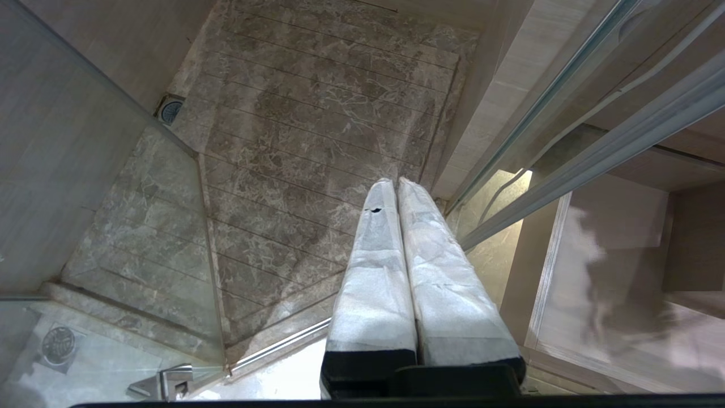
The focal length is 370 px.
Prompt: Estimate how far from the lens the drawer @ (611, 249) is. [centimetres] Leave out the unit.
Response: 70.4

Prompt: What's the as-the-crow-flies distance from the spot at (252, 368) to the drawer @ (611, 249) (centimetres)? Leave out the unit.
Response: 80.1

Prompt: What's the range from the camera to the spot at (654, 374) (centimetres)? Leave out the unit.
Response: 65.7

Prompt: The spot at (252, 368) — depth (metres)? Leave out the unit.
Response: 0.853

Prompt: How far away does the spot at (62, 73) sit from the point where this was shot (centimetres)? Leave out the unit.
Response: 51.0

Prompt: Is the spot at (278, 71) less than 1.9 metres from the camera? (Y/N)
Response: Y

